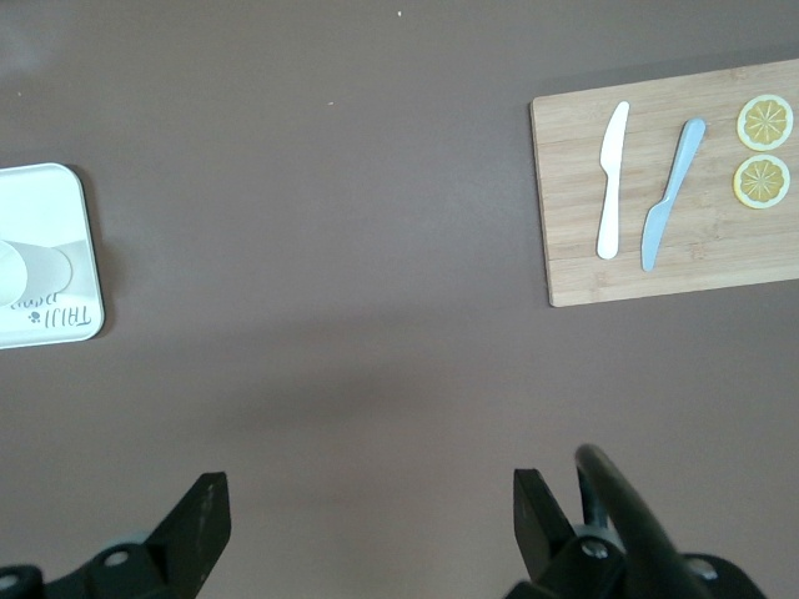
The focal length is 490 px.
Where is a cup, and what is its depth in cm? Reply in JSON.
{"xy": [34, 271], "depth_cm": 55.2}
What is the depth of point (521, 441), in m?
0.598
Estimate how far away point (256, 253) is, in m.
0.591
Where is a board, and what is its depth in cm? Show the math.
Location: (719, 242)
Edge pixels: (662, 79), (687, 291)
Apparent size = √((687 − 662)² + (291 − 79)²) = 213 px
Real size ≈ 24.0 cm
Distance from the camera = focal length × real size / apparent size = 490 × 24.0 / 213 = 55.2 cm
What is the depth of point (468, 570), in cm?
62.2
